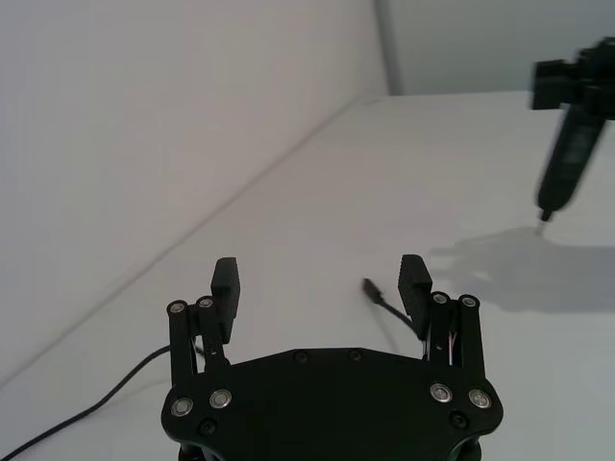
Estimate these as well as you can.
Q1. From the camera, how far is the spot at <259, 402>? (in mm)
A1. 102 millimeters.

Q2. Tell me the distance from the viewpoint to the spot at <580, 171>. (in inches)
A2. 9.3 inches.

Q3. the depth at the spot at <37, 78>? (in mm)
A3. 359 millimeters.

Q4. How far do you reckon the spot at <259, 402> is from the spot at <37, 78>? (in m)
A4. 0.405 meters.

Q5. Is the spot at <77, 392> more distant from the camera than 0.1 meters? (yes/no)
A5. Yes.

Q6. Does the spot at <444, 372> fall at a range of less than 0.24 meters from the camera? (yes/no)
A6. Yes.

